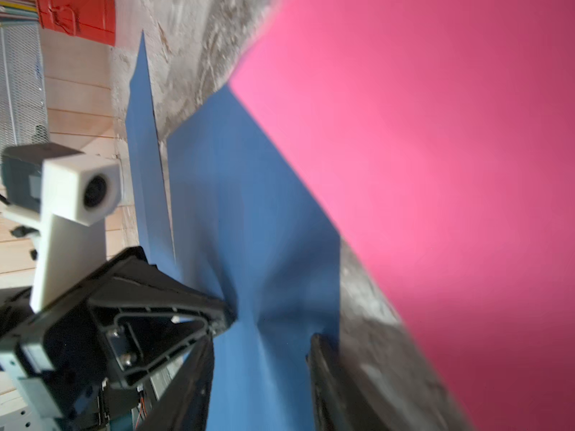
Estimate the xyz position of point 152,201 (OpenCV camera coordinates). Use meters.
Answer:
(-0.180, -0.017, 0.303)

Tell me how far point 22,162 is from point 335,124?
0.493ft

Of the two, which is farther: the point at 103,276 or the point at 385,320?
the point at 103,276

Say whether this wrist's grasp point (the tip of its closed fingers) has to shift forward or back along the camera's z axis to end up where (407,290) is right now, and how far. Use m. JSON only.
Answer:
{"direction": "back", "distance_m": 0.022}

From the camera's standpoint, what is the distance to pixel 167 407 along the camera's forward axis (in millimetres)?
60

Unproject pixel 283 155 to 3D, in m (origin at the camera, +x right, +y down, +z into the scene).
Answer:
(-0.002, -0.023, 0.100)

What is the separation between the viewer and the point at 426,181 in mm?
65

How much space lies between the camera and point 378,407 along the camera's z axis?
0.084 meters

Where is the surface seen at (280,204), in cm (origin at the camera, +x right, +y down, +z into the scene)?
(-0.4, -0.5, 10.7)

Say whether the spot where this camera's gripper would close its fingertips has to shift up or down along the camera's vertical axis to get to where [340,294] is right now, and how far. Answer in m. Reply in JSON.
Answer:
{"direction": "up", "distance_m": 0.023}

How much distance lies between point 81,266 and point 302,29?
175 millimetres

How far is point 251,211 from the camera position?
0.125 m

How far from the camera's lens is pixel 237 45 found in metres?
0.123

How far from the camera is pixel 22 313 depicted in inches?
5.59

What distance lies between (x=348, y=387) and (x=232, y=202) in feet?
0.327

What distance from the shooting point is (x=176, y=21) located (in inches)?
7.30

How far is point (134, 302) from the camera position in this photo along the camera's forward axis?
0.129 m

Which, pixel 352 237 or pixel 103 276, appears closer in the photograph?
pixel 352 237

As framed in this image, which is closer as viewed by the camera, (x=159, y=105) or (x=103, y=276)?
(x=103, y=276)

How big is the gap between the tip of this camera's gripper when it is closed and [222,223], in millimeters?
79

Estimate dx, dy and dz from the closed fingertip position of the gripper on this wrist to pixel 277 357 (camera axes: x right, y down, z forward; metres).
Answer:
(0.004, 0.018, 0.028)

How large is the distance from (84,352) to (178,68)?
19.9cm

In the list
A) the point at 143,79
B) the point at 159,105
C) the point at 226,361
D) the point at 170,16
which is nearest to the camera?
the point at 226,361

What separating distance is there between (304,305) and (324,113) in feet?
0.236

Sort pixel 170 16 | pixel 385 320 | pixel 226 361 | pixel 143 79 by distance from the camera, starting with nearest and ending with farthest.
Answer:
pixel 385 320 → pixel 226 361 → pixel 170 16 → pixel 143 79

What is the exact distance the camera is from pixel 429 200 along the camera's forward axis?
2.58 inches

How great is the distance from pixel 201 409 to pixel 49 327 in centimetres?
9.3
